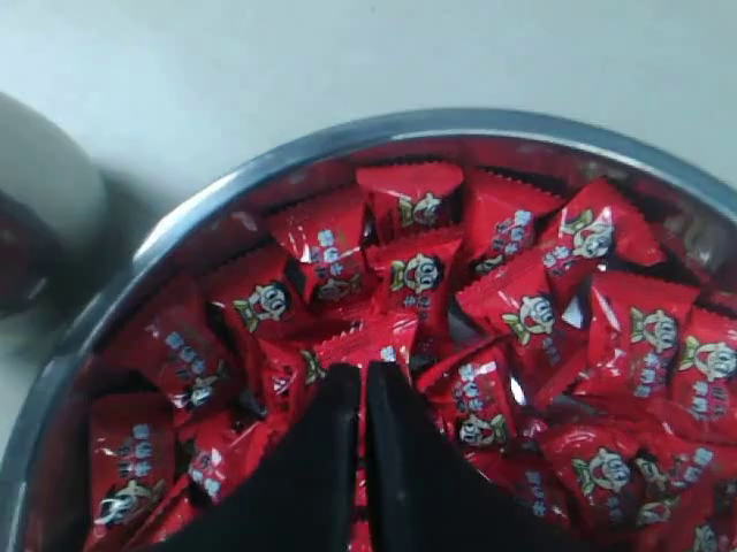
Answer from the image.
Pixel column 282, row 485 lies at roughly 72mm from the camera.
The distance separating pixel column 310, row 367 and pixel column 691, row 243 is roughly 111mm.
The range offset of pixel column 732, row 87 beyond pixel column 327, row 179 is 34mm.
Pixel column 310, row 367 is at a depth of 159mm.
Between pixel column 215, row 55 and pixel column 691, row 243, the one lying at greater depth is pixel column 215, row 55.
